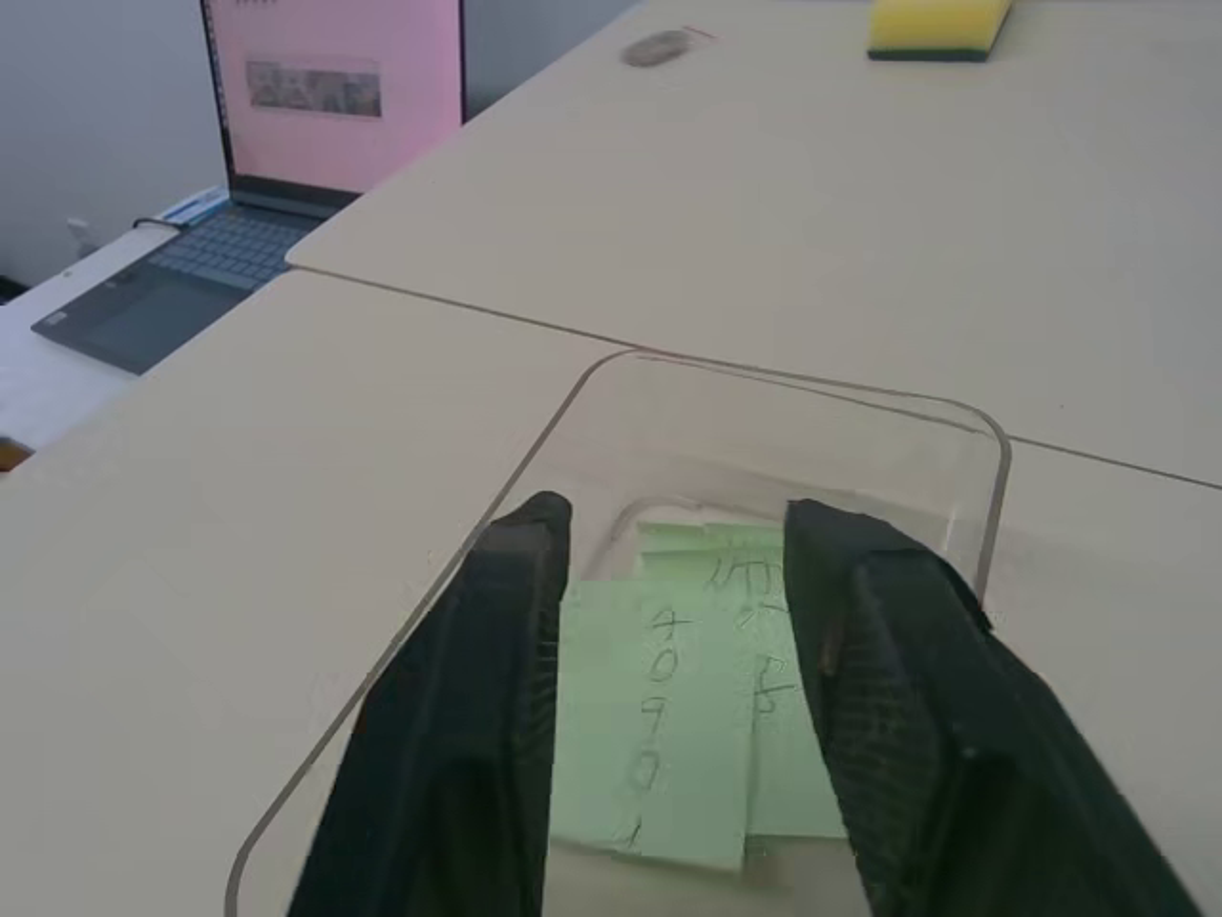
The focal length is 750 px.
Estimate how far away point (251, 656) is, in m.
0.22
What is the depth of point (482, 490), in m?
0.26
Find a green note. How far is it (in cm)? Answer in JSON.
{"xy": [652, 778], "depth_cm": 17.4}
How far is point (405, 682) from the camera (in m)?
0.07
